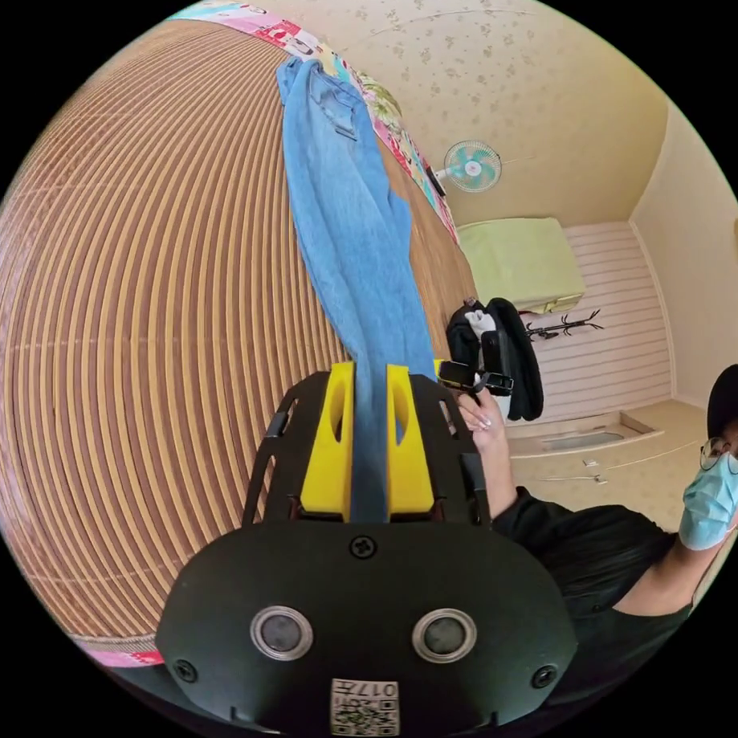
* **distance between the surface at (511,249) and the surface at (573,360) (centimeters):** 130.5
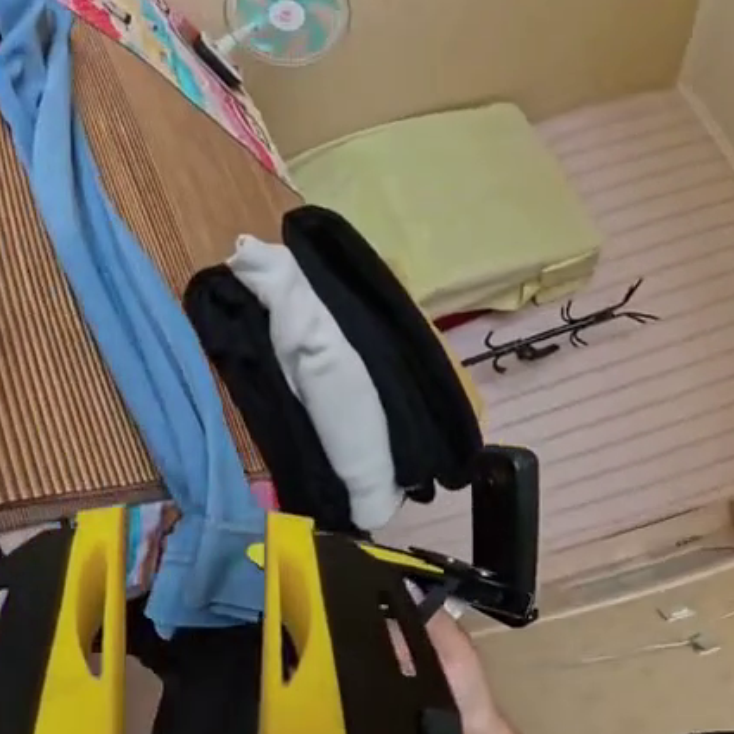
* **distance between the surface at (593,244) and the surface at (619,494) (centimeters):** 115.2
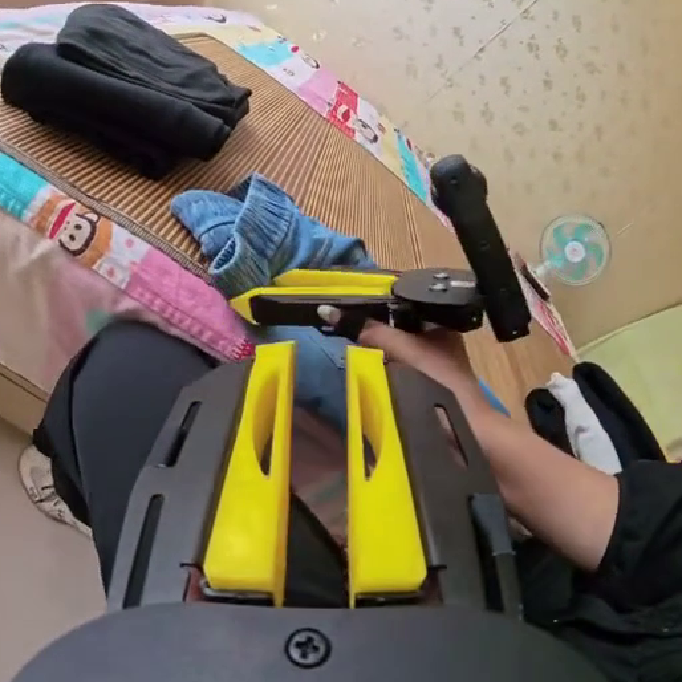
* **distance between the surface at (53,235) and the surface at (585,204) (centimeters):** 213.7
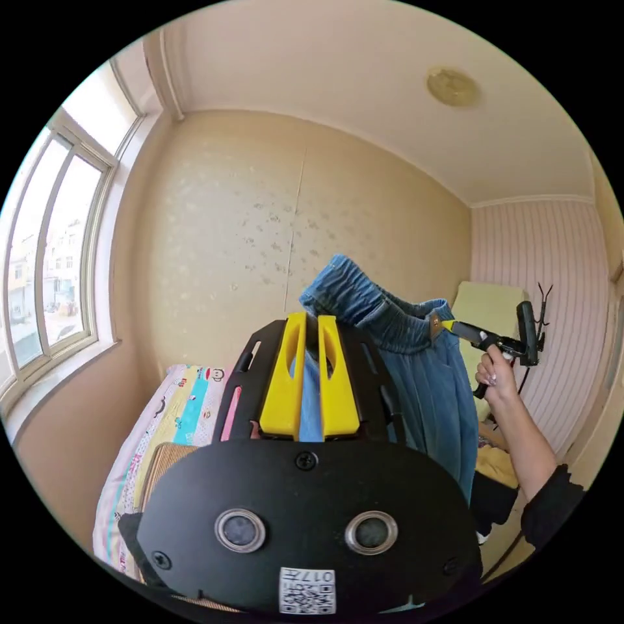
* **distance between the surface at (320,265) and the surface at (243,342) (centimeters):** 84.7
